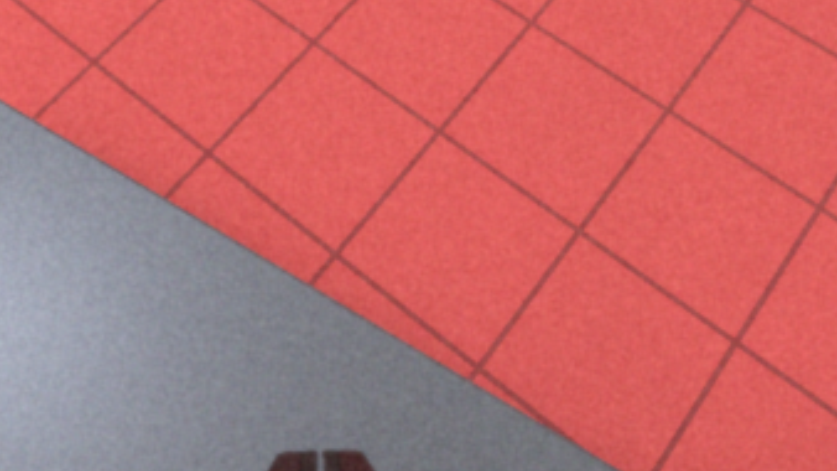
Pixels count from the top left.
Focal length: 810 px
In this image, how far are the gripper's fingertips from the spot at pixel (226, 33)?

around 121 mm

How far forward, along the gripper's axis, is the spot at pixel (365, 147) from the tips of the jaws?

around 91 mm

How far should I advance the hand so its fingertips are level with the spot at pixel (412, 30)?

around 111 mm

Check whether the spot at pixel (412, 30) lies right of the TCP. True or false?

true

How far do you have to raise or lower the gripper, in its own frame, to point straight at the spot at pixel (412, 30)?

41 mm up

What horizontal-and-vertical displacement aligns the gripper with the spot at pixel (365, 147)?

12 mm right, then 16 mm up

